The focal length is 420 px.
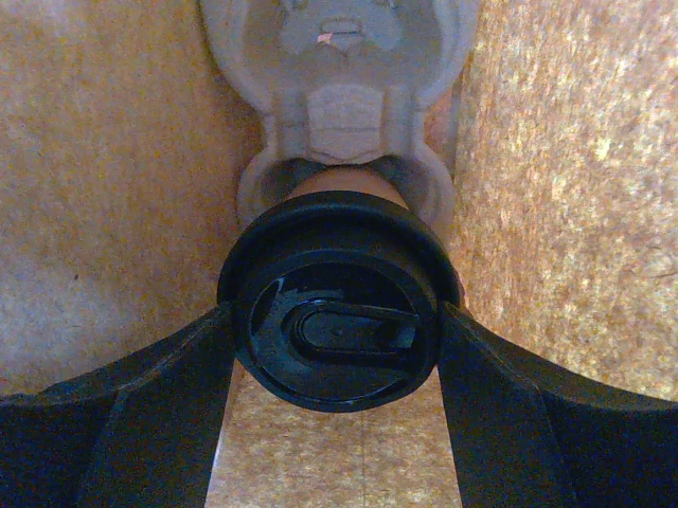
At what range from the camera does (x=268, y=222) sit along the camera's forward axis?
0.141 m

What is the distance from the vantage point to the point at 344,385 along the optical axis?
0.143 meters

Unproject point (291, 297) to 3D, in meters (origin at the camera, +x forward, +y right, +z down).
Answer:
(0.134, -0.015, 0.013)

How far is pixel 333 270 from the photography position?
0.435 feet

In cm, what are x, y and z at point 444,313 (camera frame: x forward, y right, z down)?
(13.2, 3.3, 1.7)

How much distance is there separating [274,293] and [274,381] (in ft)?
0.096

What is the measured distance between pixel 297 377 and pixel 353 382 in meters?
0.019

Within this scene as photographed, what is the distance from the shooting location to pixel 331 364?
139mm

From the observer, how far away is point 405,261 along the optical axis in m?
0.133

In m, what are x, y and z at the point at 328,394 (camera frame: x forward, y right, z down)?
(0.144, -0.004, 0.047)

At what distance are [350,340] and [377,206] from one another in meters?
0.046

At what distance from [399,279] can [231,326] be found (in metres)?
0.052

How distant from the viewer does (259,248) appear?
14.2 centimetres

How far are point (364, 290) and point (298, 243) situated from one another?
0.085 feet

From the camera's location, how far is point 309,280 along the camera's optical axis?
0.134m

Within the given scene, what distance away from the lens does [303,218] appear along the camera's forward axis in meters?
0.139

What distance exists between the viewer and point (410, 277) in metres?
0.128
